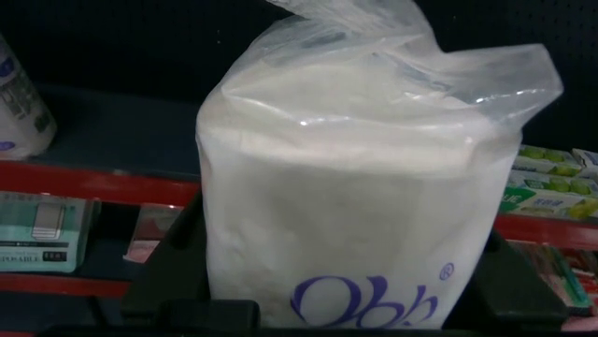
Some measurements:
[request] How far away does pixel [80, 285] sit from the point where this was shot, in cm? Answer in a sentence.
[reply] The estimated depth of pixel [80, 285] from the camera is 67.0 centimeters.
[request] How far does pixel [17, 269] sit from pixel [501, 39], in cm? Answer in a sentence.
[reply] The distance separating pixel [501, 39] and pixel [17, 269] is roughly 103.7 centimeters.
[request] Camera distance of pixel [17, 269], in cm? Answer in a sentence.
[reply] The distance from the camera to pixel [17, 269] is 63.2 centimeters.
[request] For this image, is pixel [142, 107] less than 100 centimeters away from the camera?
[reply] yes
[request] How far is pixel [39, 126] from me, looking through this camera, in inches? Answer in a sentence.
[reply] The depth of pixel [39, 126] is 13.6 inches.
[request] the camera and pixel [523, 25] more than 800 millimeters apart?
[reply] no
